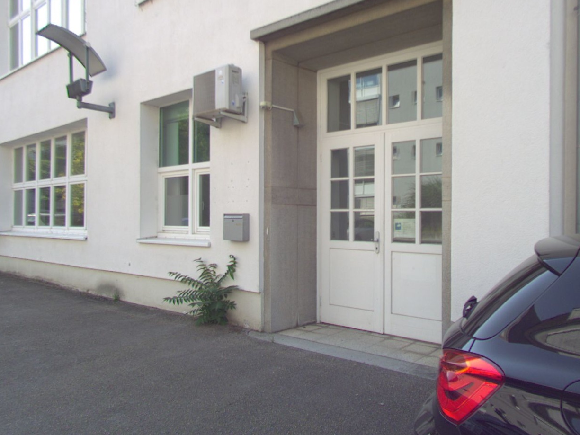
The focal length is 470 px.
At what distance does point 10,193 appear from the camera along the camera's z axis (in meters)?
12.0

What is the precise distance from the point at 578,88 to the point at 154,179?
5911 mm

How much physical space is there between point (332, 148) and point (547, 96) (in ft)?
9.15

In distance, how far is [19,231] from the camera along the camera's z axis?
11602 mm

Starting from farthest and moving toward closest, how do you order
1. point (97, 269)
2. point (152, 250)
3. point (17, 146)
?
1. point (17, 146)
2. point (97, 269)
3. point (152, 250)

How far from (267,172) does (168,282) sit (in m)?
2.44

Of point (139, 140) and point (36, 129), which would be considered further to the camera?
point (36, 129)

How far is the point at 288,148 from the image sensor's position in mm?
5753

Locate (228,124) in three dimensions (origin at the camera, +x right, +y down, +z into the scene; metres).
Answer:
(-0.77, -1.14, 5.97)

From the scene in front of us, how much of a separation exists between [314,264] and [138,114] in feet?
12.0

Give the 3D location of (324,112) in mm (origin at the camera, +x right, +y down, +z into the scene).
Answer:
(442, -1313, 6070)

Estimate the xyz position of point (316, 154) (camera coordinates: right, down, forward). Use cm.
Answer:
(34, -80, 609)

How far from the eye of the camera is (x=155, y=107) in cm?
760

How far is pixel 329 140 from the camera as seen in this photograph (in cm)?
598

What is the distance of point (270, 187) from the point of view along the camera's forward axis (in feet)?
18.4

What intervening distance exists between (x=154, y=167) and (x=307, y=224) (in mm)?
2994

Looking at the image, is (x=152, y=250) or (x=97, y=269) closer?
(x=152, y=250)

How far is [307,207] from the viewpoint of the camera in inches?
236

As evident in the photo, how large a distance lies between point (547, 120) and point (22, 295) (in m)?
8.88

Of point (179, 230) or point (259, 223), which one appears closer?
point (259, 223)

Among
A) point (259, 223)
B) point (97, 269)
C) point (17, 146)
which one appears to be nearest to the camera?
point (259, 223)

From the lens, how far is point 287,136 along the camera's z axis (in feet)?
18.8

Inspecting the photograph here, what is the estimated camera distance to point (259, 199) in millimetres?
5616
